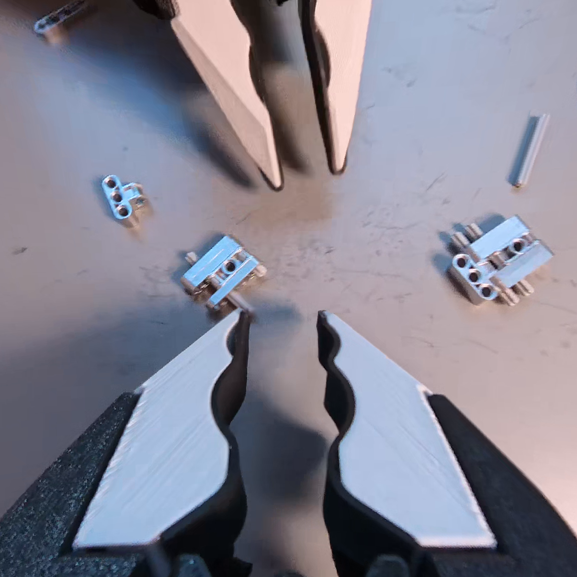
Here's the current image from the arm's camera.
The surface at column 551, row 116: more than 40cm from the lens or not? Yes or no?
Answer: No.
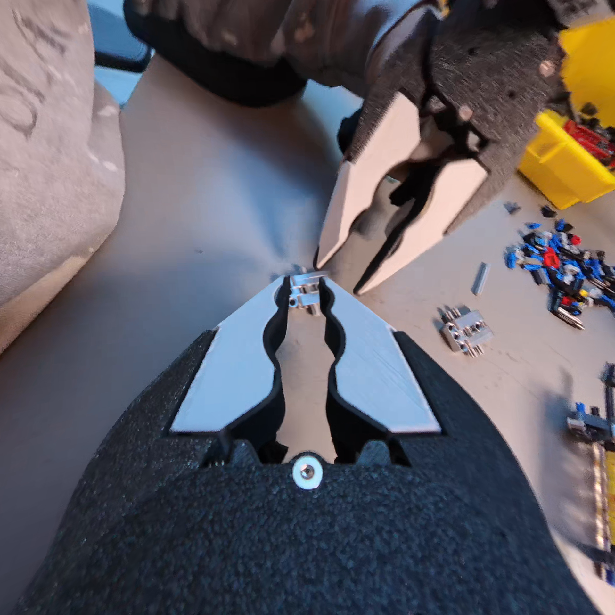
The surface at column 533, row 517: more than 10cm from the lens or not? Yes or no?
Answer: No.
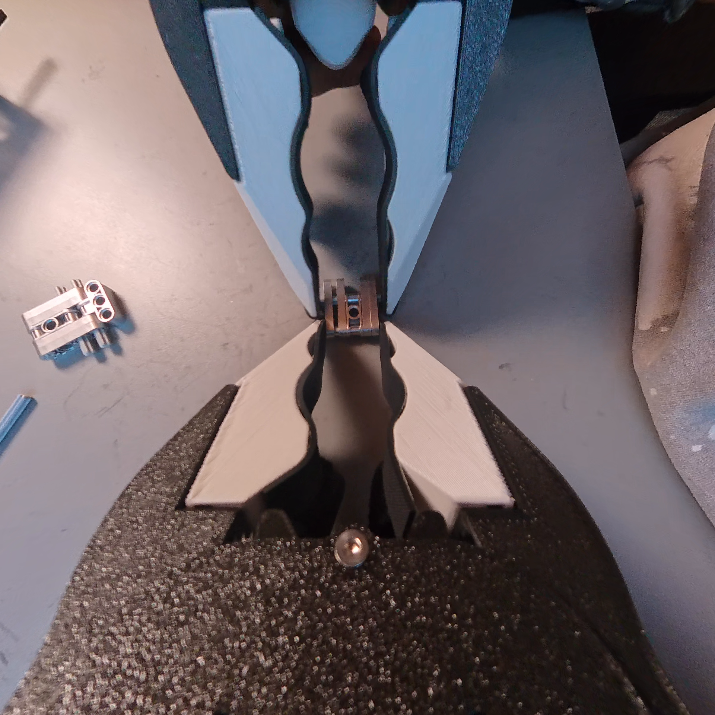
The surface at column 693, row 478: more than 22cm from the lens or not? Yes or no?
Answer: No.
